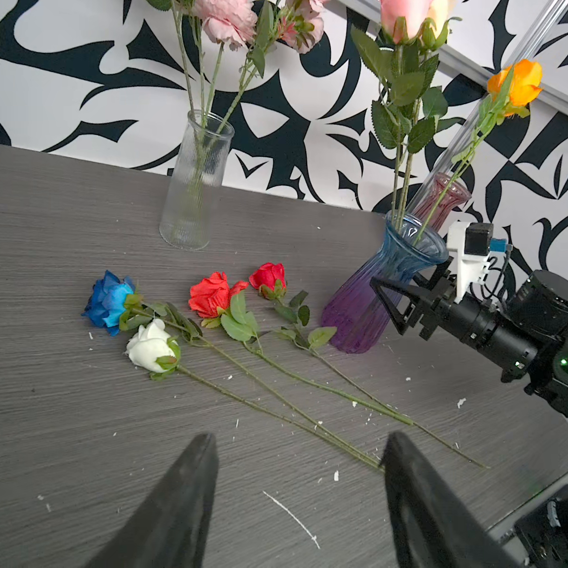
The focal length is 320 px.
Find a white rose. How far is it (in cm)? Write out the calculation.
Pixel: (148, 346)
Edges: (136, 334), (168, 355)
Apparent span = √((168 − 136)² + (355 − 334)²) = 38 px
True span ≈ 4.3 cm
Distance = focal length × true span / apparent span = 320 × 4.3 / 38 = 36.2 cm
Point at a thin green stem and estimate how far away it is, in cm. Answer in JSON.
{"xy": [366, 460], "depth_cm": 43.2}
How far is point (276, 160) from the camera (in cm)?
79.7
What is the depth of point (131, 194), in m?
0.597
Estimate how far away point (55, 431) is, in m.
0.318
